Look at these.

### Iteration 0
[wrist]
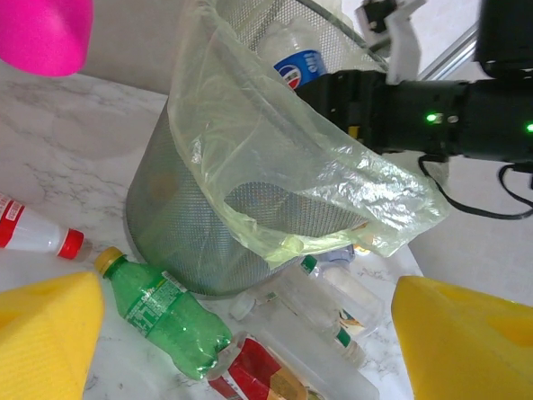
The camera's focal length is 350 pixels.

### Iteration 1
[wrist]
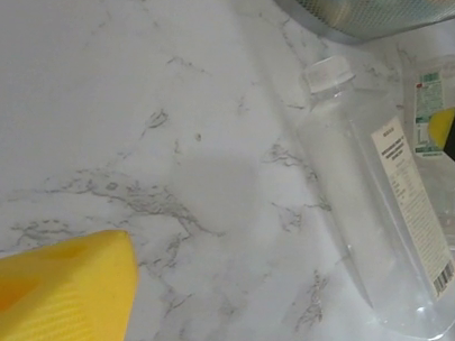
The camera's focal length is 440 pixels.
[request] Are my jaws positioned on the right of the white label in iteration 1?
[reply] nope
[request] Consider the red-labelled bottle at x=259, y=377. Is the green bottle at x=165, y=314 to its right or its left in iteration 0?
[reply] left
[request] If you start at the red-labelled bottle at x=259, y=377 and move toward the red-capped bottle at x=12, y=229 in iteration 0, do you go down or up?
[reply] up
